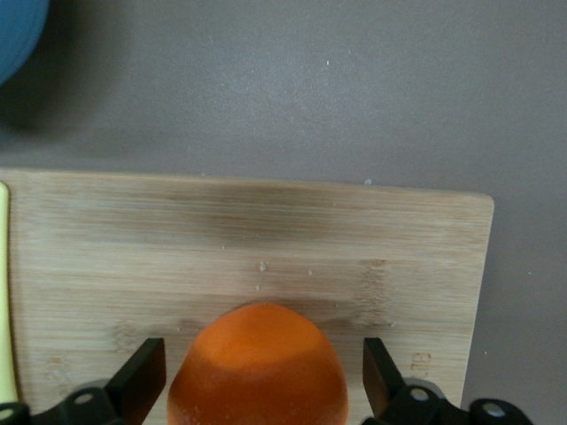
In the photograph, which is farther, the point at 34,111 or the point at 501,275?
the point at 501,275

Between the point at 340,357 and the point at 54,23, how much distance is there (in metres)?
0.213

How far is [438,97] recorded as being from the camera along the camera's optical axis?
6.73 inches

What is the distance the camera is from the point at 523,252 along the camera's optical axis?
0.612 ft

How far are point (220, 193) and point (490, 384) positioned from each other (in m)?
0.191

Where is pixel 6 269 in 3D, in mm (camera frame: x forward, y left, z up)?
(162, 133, -25)

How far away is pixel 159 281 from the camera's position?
167 mm

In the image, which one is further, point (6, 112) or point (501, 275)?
point (501, 275)

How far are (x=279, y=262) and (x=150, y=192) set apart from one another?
0.070m

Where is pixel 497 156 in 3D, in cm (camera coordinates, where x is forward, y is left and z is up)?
(17.7, -11.0, 3.1)

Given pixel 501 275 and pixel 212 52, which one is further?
pixel 501 275

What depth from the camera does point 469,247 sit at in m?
0.169

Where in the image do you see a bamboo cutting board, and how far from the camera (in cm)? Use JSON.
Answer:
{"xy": [266, 230], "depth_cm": 16.5}

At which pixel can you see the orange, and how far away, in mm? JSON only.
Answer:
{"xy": [257, 367], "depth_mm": 126}

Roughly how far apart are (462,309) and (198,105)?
0.553 feet

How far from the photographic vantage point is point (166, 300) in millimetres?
169

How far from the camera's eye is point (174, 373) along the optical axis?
17.7cm

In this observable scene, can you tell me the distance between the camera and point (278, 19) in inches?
6.40

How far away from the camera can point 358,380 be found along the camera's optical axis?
0.181 m
